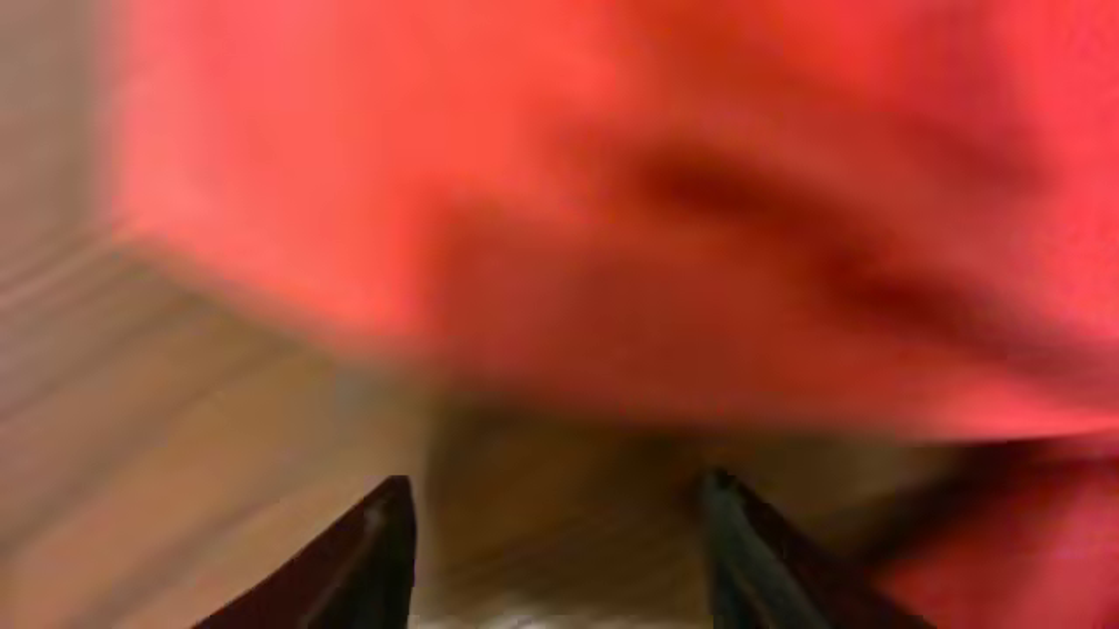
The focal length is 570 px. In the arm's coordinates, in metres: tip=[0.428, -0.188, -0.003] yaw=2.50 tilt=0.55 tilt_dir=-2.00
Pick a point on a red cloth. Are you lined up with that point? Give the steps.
Red cloth: pixel (611, 193)
Going straight down, the gripper lands at: (559, 508)
Error right in the picture ≈ 0.010 m
Error up in the picture ≈ 0.057 m
Picture right, in the arm's axes = (cos(yaw), sin(yaw)) = (cos(2.50), sin(2.50)) = (-0.801, 0.598)
Picture up, in the arm's axes = (-sin(yaw), cos(yaw)) = (-0.598, -0.801)
Move = error right × picture right + error up × picture up = 0.010 × (-0.801, 0.598) + 0.057 × (-0.598, -0.801) = (-0.042, -0.040) m
New position = tip + move = (0.428, -0.188) + (-0.042, -0.040) = (0.386, -0.228) m
Length of the move = √((-0.042)² + (-0.040)²) = 0.058 m
Lined up (within 0.02 m)? 0.058 ≥ 0.02, so no
